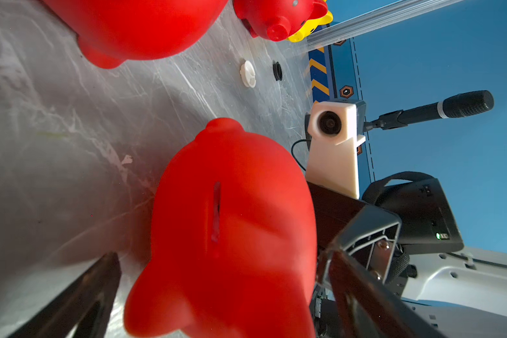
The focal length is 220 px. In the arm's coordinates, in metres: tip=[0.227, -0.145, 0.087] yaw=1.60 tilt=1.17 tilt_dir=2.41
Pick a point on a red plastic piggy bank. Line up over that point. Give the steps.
Red plastic piggy bank: pixel (277, 1)
Spot straight below the gripper: (226, 263)
Gap right in the image ≈ 0.129 m
Gap up in the image ≈ 0.246 m
Image right, in the arm's axes = (cos(yaw), sin(yaw)) = (cos(1.60), sin(1.60)) = (-0.029, 1.000)
Image up, in the arm's axes = (-sin(yaw), cos(yaw)) = (-1.000, -0.029)
Move = gap right · image right + gap up · image up = 0.129 · (-0.029, 1.000) + 0.246 · (-1.000, -0.029) = (-0.250, 0.122) m
Target = tip + move = (0.227, -0.145) + (-0.250, 0.122) = (-0.023, -0.023) m
Distance to move = √((-0.250)² + 0.122²) = 0.278 m
Lined up before moving (within 0.02 m)? 0.278 ≥ 0.02, so no
